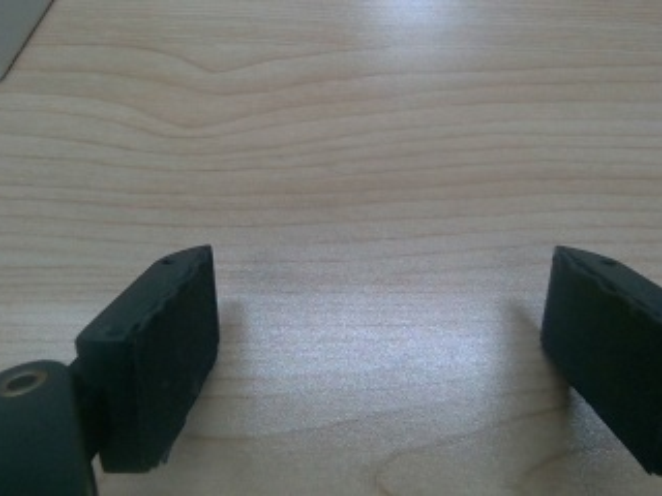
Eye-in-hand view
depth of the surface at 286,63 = 15.3 cm
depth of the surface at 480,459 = 9.4 cm
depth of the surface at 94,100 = 14.5 cm
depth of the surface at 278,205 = 12.5 cm
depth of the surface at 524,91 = 14.5 cm
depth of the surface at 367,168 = 13.1 cm
